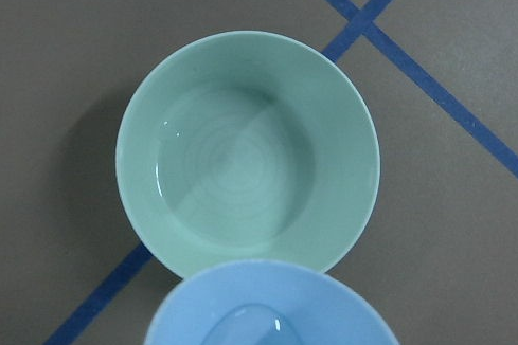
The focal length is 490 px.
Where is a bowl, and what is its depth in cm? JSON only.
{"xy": [247, 153], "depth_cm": 26.1}
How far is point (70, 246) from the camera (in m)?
0.25
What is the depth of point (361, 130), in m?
0.23
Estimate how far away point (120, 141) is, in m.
0.21
